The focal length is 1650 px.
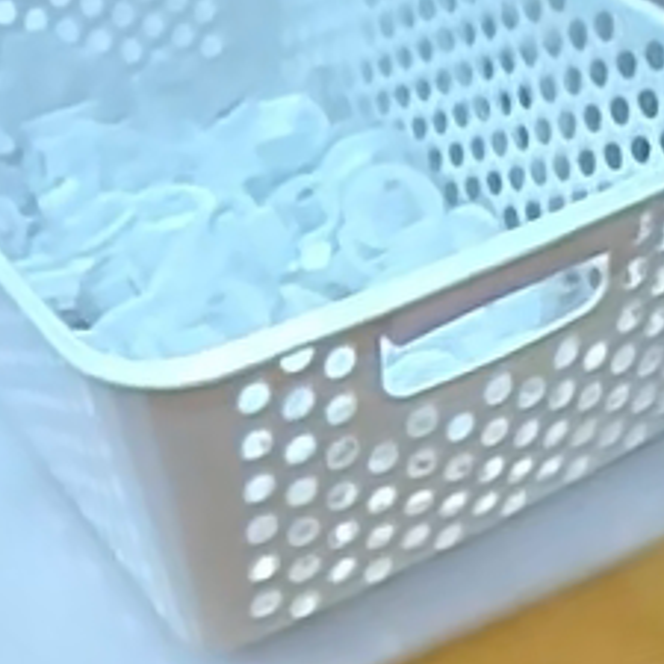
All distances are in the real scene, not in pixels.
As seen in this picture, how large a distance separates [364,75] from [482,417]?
0.219m

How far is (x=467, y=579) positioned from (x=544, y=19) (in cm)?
17.8

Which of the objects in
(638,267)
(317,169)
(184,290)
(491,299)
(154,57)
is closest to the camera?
(491,299)

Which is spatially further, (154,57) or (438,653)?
(154,57)

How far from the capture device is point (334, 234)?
1.799 ft

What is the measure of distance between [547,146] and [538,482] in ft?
0.401

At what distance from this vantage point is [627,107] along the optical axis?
1.617 ft

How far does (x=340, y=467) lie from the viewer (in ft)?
1.327

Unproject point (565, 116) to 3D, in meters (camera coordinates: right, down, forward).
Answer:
(0.073, -0.067, 0.516)

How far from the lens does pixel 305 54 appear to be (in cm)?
62.8

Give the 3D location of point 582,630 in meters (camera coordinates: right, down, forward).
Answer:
(0.068, 0.080, 0.442)

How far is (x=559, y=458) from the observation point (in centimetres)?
45.7

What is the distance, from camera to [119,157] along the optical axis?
0.575 meters

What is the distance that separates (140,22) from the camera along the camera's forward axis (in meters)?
0.631

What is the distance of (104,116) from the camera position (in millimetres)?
584

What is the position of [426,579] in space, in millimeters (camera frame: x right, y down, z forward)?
(26, 69, 455)

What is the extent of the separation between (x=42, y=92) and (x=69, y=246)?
88 millimetres

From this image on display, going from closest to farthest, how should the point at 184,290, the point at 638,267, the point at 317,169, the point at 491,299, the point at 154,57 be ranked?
1. the point at 491,299
2. the point at 638,267
3. the point at 184,290
4. the point at 317,169
5. the point at 154,57

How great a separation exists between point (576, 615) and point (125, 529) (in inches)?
4.88

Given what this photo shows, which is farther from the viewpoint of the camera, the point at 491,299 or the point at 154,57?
the point at 154,57

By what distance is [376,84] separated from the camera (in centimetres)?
60.2

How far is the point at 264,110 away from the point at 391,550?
20.8cm

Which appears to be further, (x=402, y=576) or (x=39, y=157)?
(x=39, y=157)
